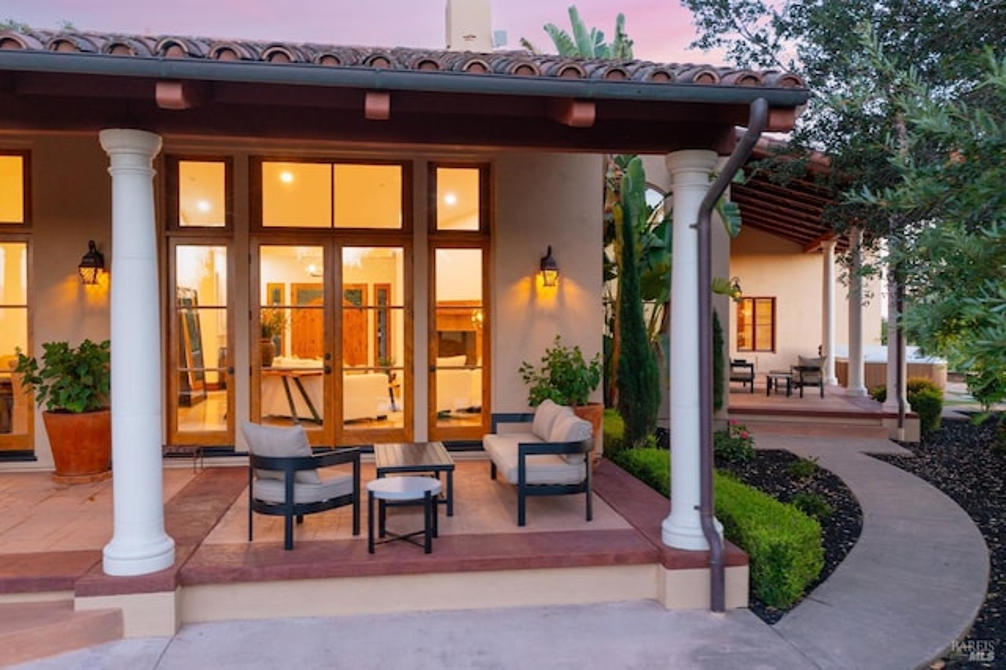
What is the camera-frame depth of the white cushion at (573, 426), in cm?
547.3
